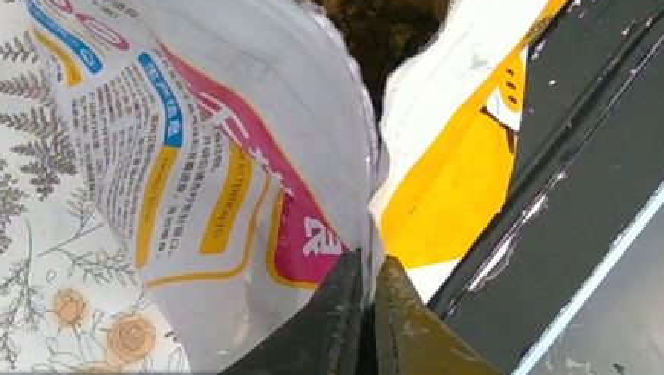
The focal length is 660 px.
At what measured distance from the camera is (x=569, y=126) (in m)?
0.400

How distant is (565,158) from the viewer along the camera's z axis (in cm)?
40.2

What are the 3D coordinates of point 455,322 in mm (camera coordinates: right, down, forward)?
(77, 84, 405)

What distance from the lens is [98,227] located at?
38.8cm

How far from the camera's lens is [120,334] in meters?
0.395

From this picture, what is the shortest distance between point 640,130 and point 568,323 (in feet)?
0.429

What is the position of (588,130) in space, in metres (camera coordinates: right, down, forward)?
(0.161, -0.036, 0.401)

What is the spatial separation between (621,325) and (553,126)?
0.138 m

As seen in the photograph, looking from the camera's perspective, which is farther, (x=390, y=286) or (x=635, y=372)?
(x=635, y=372)

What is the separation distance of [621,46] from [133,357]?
1.154 feet

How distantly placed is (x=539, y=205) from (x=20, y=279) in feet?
1.015

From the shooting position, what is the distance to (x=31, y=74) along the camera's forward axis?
377mm

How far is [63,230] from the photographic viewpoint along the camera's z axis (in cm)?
38.7

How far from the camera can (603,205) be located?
0.404 m

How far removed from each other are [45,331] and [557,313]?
1.015 ft

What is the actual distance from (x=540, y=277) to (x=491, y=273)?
0.109 ft

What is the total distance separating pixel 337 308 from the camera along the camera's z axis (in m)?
0.106

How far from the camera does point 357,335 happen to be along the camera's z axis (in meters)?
0.097

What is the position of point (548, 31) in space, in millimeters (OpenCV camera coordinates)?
(133, -96, 395)
